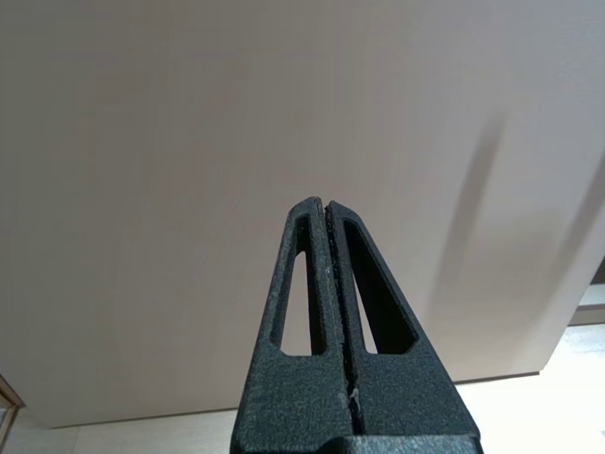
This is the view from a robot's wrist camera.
(1) The point at (14, 336) farther than the point at (382, 15) by? Measure in inches.
Solution: Around 8.3 inches deeper.
(2) What's the camera depth reading for the point at (32, 254)? Measure in inches.
Solution: It's about 22.3 inches away.
(3) For this photo, is the point at (501, 204) or the point at (61, 391) closer to the camera?
Solution: That would be the point at (501, 204).
(4) the depth at the point at (180, 62)? Measure in inches.
Solution: The camera is 17.5 inches from the point at (180, 62).
(5) Estimate the true distance between the point at (61, 391) and the point at (14, 336). Measure in inches.
Solution: Somewhere around 6.0 inches.
